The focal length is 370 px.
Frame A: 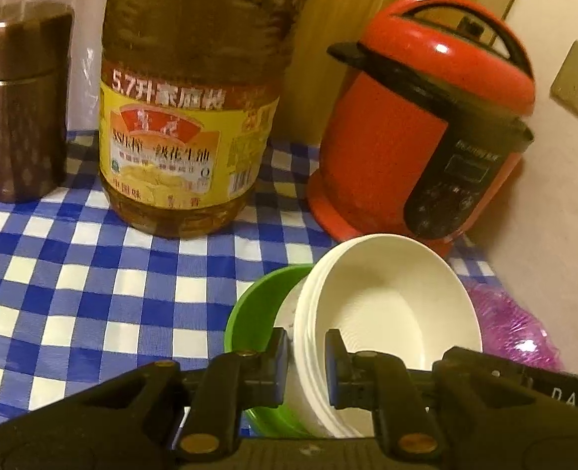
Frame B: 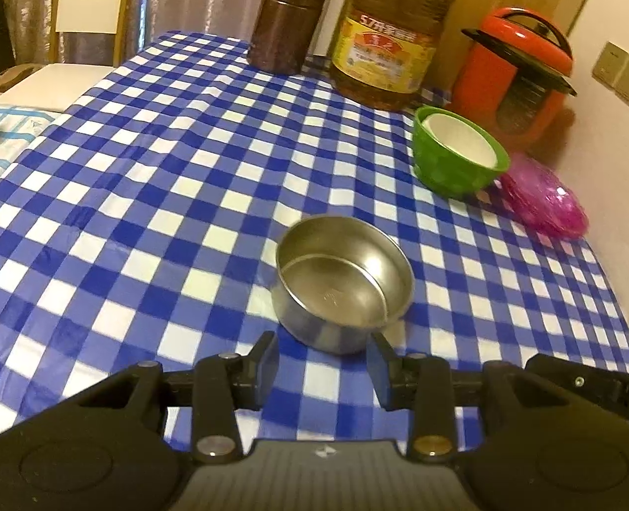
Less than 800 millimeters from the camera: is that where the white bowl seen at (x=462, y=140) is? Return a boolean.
True
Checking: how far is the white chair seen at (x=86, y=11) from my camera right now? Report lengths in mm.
1023
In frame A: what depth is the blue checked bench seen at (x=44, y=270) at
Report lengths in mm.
284
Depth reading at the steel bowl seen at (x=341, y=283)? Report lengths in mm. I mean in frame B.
330
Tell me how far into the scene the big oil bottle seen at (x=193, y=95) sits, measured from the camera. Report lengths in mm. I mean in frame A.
258
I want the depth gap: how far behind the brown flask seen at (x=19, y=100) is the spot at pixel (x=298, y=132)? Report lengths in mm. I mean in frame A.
262
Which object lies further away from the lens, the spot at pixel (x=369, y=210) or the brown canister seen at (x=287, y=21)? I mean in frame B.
brown canister seen at (x=287, y=21)
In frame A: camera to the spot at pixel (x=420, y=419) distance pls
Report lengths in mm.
65
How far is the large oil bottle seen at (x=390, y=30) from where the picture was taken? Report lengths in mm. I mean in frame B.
511
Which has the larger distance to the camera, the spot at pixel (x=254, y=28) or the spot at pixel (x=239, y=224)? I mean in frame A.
spot at pixel (x=239, y=224)
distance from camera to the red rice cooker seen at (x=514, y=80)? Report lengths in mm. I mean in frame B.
518
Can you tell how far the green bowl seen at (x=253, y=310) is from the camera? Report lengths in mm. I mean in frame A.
237
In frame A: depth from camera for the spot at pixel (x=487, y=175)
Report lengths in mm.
319
